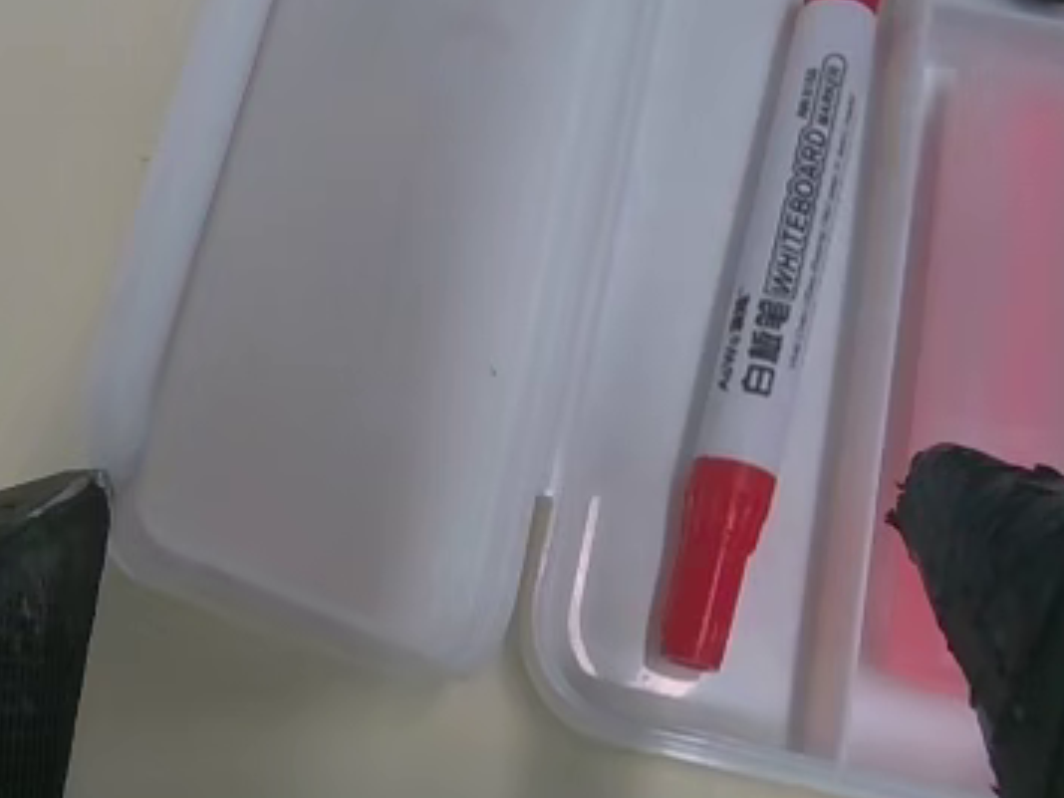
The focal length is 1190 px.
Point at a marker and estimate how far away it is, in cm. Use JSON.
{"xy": [811, 159], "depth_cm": 20.2}
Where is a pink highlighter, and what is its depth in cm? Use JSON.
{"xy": [1014, 189], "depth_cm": 21.4}
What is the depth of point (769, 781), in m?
0.195
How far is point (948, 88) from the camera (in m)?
0.217
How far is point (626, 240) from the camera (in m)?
0.216
